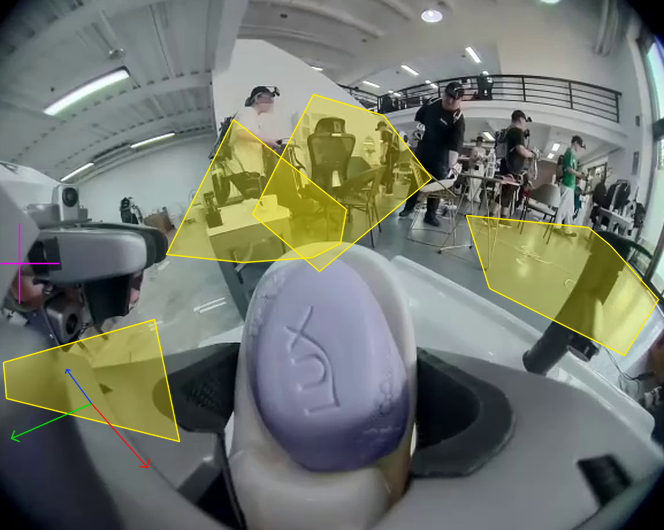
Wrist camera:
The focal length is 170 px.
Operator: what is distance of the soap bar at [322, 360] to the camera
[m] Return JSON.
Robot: {"value_m": 0.06}
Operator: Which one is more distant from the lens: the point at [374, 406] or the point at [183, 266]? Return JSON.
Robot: {"value": "point at [183, 266]"}
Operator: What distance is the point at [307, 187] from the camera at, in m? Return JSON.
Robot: {"value_m": 1.74}
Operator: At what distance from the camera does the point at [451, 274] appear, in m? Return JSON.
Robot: {"value_m": 1.12}
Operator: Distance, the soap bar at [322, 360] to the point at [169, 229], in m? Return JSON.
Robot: {"value_m": 6.50}
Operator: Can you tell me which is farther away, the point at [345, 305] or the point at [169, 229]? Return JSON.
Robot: {"value": "point at [169, 229]"}
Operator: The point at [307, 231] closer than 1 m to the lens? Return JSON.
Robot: {"value": false}
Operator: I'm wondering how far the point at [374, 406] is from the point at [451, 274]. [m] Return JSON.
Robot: {"value_m": 1.37}
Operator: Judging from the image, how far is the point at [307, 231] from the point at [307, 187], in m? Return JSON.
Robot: {"value_m": 0.49}
